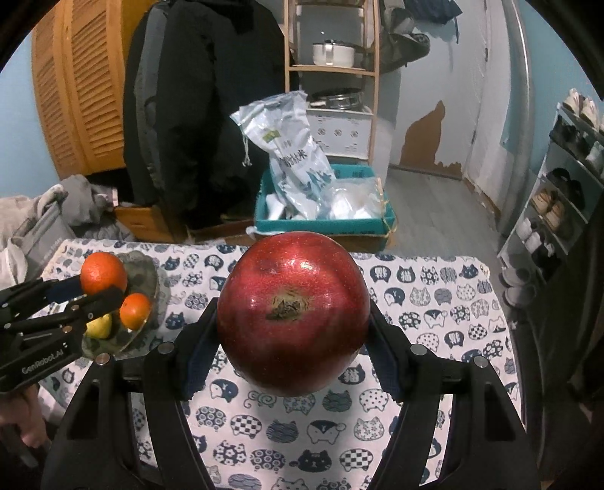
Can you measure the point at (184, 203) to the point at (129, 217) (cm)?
Just about 50.3cm.

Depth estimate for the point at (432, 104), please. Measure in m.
Approximately 1.158m.

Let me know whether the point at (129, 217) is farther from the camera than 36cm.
Yes.

